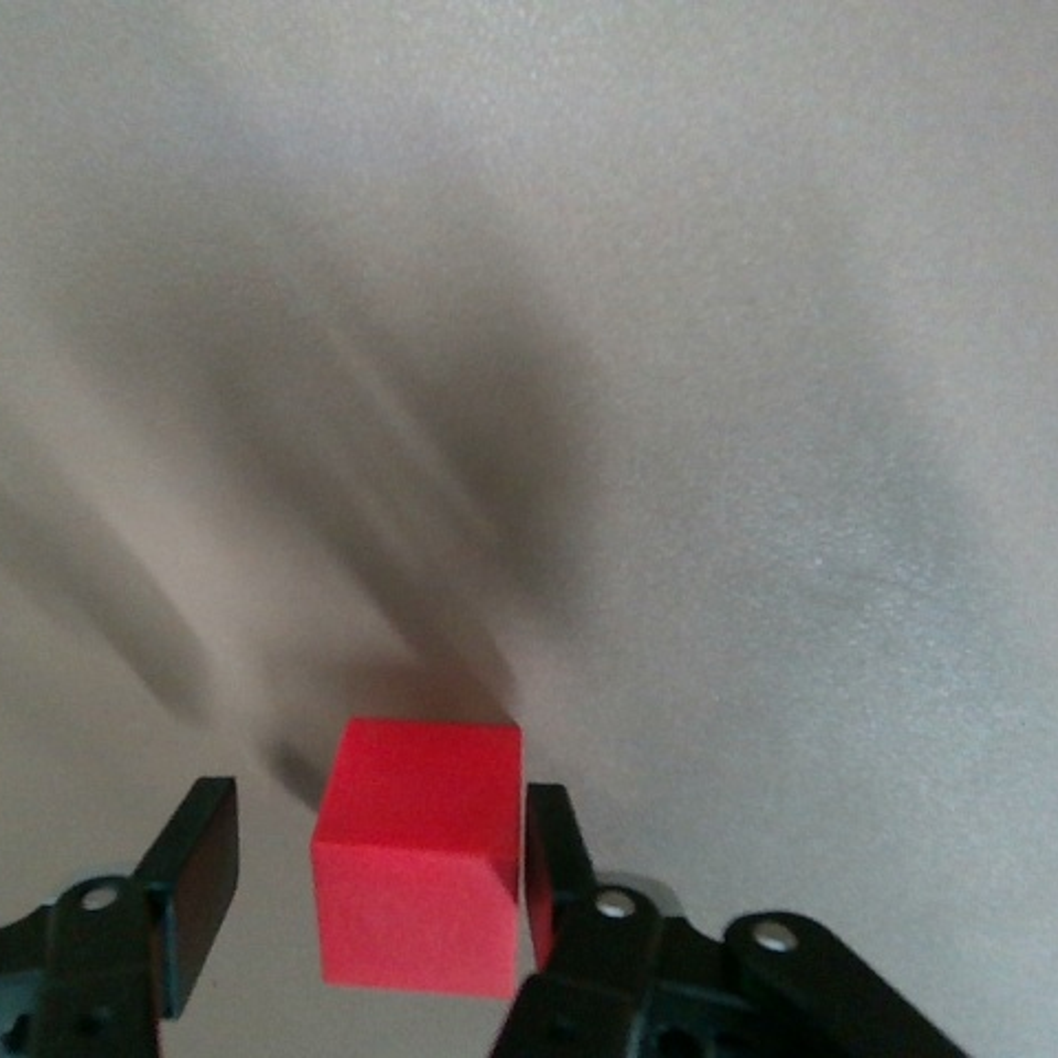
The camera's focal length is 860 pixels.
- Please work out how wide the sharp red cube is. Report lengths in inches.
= 1.2
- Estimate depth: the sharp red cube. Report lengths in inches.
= 5.2
